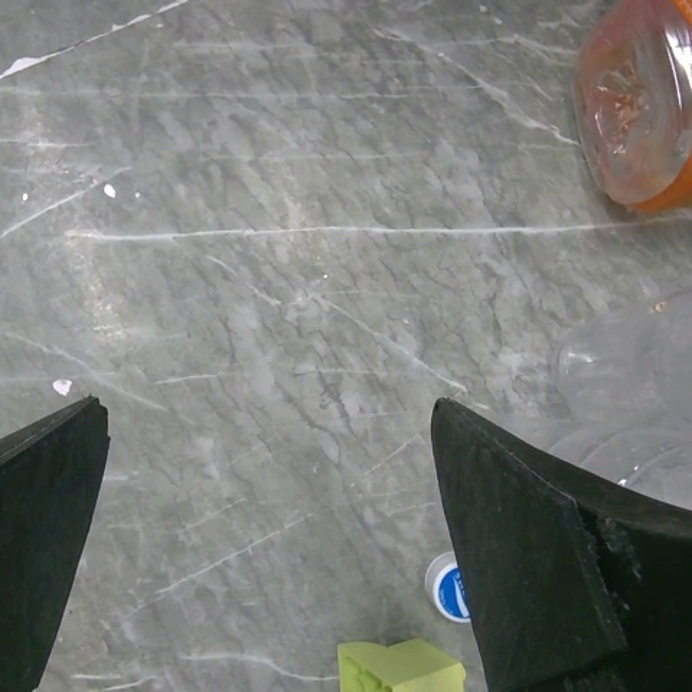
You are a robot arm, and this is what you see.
[request] Should someone push the yellow-green block @ column 410, row 666 rightward, as the camera sees it, to bring it within the gripper's reach?
A: no B: yes
[reply] A
[request] To push the yellow-green block @ column 410, row 666 away from the orange bottle @ column 656, row 87, which side of the yellow-green block @ column 410, row 666 does my hand go on, left or right, from the camera's view?
A: left B: right
[reply] B
[request] In top-left-origin pixel coordinates, would checking whether the y of the yellow-green block @ column 410, row 666 is below the y of the orange bottle @ column 656, row 87 numerically return true?
A: no B: yes
[reply] A
[request] After a quarter turn clockwise of the image, which of the orange bottle @ column 656, row 87 or the yellow-green block @ column 410, row 666 lies closer to the left edge?
A: the orange bottle B: the yellow-green block
[reply] B
[request] From the camera's view, which way should the gripper move to get away from the orange bottle @ column 656, row 87: right or left?
A: left B: right
[reply] A
